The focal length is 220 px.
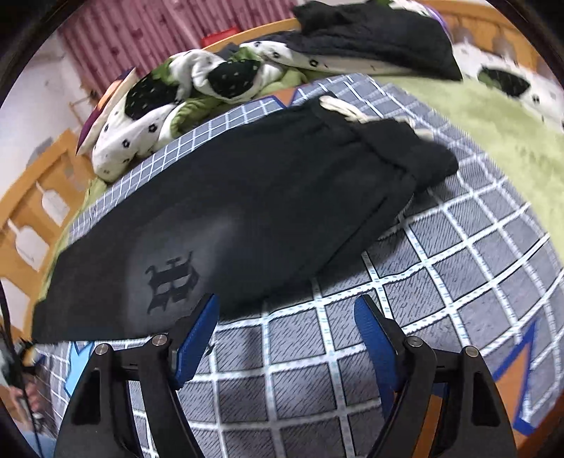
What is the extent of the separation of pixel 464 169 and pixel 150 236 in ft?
1.16

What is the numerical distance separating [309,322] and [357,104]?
344mm

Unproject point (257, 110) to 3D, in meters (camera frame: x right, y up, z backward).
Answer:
(-0.061, 0.273, -0.399)

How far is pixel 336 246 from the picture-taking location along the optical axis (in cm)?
14.2

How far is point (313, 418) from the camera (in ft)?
0.31

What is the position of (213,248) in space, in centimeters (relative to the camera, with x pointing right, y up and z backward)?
(-6.1, -0.7, -17.7)

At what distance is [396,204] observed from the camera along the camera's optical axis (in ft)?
0.44

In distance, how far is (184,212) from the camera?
218 mm

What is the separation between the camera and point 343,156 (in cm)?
17.8

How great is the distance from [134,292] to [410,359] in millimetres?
235

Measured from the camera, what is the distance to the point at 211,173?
277mm

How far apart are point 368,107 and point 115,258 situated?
0.44m

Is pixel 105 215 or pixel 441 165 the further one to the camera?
pixel 105 215

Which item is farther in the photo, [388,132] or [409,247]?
[388,132]

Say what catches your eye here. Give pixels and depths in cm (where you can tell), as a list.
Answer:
- pants (254,211): 18.3 cm
- checked bedspread (441,264): 12.5 cm
- white drawstring (347,109): 22.8 cm
- dark printed emblem (171,280): 17.4 cm
- green blanket (494,141)

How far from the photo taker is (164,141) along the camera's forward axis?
48.3 cm

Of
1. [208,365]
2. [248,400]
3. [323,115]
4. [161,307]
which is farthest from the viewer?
[323,115]

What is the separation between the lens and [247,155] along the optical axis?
26.6 centimetres
